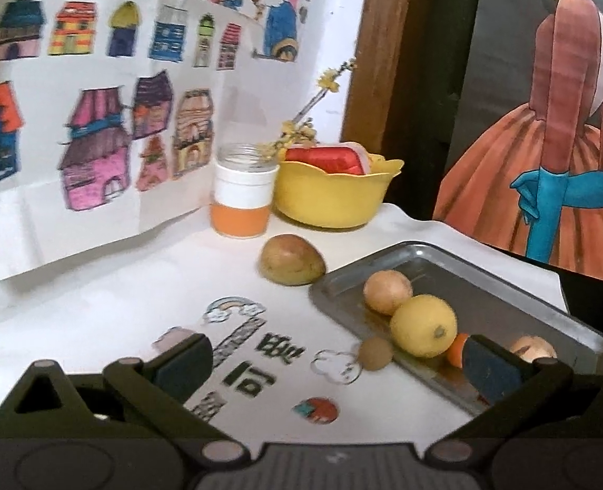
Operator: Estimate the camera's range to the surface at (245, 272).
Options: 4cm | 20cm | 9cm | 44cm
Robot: 44cm
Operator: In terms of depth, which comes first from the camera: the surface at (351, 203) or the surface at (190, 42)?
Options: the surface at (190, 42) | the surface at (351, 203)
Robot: the surface at (190, 42)
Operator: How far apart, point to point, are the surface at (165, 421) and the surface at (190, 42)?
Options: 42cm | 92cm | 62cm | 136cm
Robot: 42cm
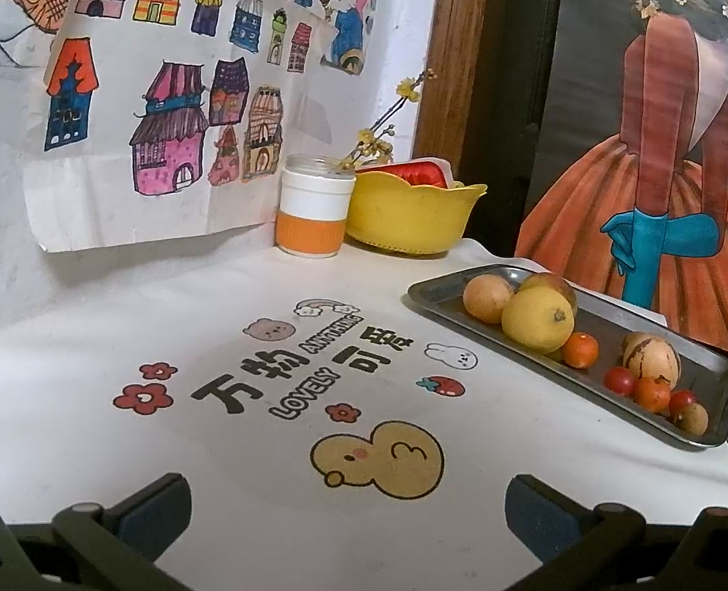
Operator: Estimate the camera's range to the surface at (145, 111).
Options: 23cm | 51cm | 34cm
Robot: 34cm
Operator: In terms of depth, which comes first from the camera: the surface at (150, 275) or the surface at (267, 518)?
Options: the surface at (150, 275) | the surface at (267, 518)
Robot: the surface at (267, 518)
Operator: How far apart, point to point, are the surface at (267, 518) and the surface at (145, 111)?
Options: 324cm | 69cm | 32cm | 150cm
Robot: 32cm
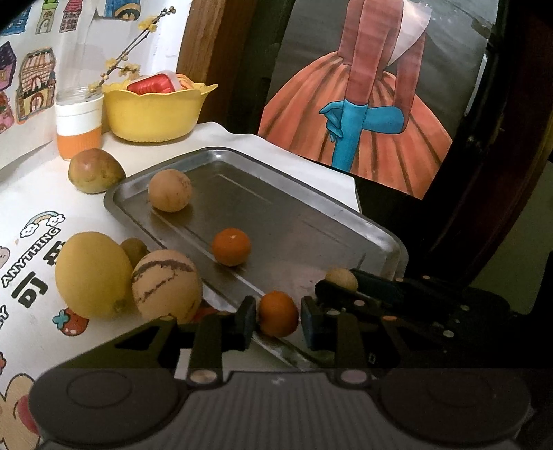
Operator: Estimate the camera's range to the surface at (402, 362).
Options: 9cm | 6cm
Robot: 6cm
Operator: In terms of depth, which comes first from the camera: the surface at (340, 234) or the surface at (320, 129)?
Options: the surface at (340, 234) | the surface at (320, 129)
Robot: the surface at (340, 234)
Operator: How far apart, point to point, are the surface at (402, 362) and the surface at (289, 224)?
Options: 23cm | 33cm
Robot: 23cm
